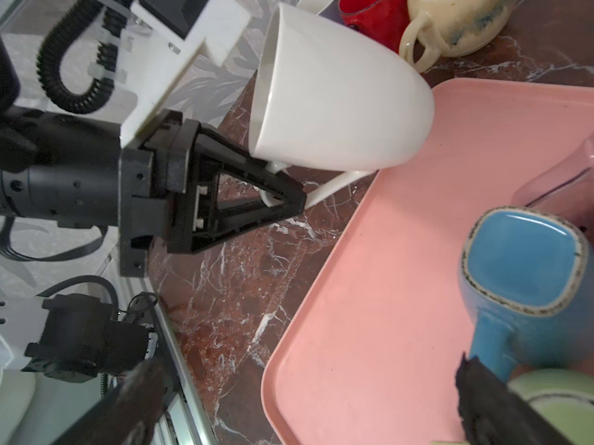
<question>With fake shallow focus locked on the nearest part of the scene, which of the white mug seen at [343, 104] or the cream mug seen at [479, 1] would look softer?
(1) the white mug
(2) the cream mug</question>
<answer>(2) the cream mug</answer>
<question>Is it wrong to say that the red mug seen at [374, 14] sits left of the cream mug seen at [479, 1] from the camera's point of view?
(1) no
(2) yes</question>
<answer>(1) no</answer>
<question>In OpenGL-style texture coordinates with v = 0 at the bottom of the image, which has the smaller v, the white mug seen at [343, 104] or the cream mug seen at [479, 1]?
(1) the white mug
(2) the cream mug</question>
<answer>(1) the white mug</answer>
<question>To keep a tool well away from the cream mug seen at [479, 1], on which side of the white mug seen at [343, 104] should it wait, left or right in the image?
(1) left
(2) right</question>
<answer>(1) left</answer>
